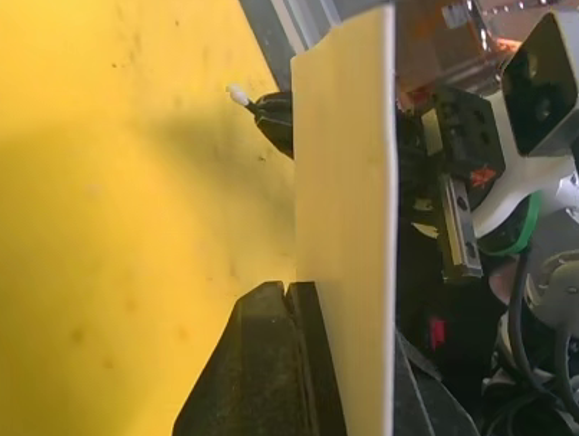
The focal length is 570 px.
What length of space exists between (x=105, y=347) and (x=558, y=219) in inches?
9.03

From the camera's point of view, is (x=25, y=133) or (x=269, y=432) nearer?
(x=269, y=432)

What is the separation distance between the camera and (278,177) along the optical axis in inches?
13.59

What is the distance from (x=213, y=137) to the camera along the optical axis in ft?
0.933

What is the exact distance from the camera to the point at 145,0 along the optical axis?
0.271 metres

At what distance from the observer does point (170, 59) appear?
10.72 inches

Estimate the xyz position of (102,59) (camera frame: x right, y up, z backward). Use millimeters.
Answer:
(-72, 60, -217)

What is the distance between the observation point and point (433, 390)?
0.227 feet

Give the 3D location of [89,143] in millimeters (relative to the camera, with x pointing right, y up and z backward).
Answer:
(-68, 25, -190)

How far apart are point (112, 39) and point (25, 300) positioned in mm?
130

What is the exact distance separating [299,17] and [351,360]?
53.9cm

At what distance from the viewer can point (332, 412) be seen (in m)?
0.062

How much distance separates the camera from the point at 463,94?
0.245 metres

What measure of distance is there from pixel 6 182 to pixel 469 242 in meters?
0.167

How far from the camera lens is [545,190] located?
268 millimetres

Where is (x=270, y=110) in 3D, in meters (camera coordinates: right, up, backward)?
(-0.008, 0.043, -0.234)

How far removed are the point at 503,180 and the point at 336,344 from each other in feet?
0.642

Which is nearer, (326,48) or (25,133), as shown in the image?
(326,48)

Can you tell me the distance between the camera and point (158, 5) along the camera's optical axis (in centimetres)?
28.3

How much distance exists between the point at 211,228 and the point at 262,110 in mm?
55

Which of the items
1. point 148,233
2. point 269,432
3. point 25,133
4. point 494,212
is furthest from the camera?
point 494,212

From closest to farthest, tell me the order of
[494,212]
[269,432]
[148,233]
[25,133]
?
[269,432] → [25,133] → [148,233] → [494,212]

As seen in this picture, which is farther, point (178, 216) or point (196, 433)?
point (178, 216)
